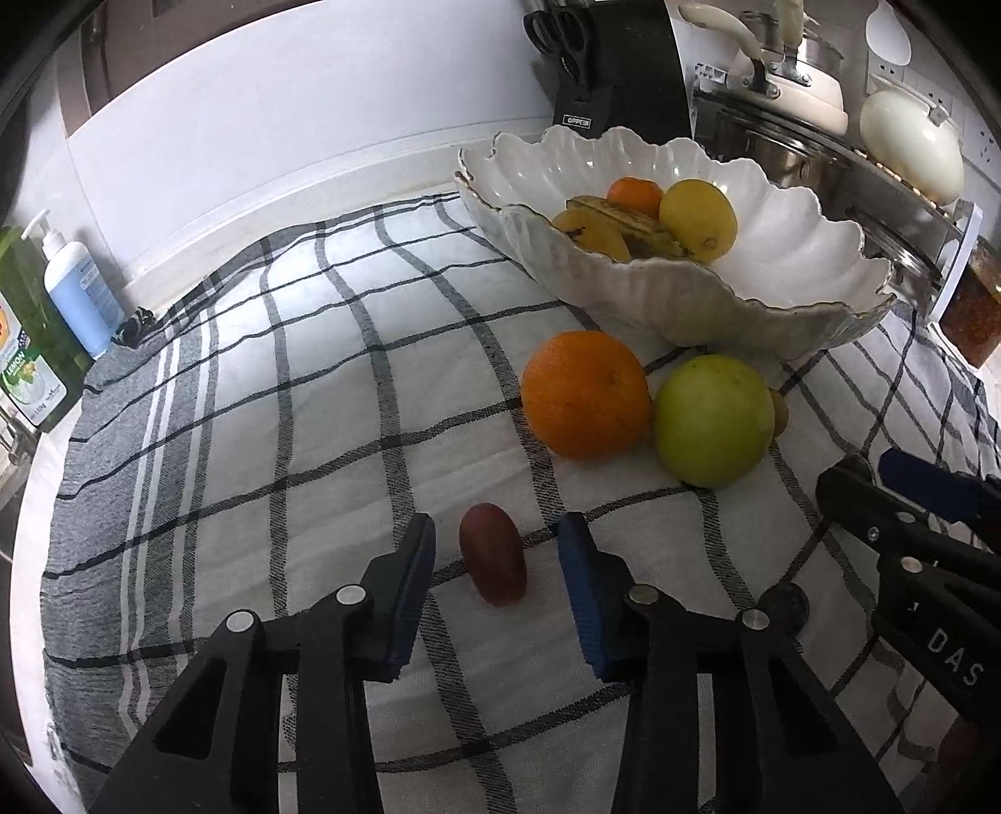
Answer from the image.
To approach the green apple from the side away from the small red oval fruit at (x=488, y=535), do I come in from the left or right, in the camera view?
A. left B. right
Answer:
B.
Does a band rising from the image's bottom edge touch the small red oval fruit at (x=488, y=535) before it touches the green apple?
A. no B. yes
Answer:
B.
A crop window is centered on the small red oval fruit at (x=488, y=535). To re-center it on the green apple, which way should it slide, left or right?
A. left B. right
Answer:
B.
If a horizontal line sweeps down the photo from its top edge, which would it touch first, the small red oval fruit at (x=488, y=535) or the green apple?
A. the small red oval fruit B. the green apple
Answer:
B.
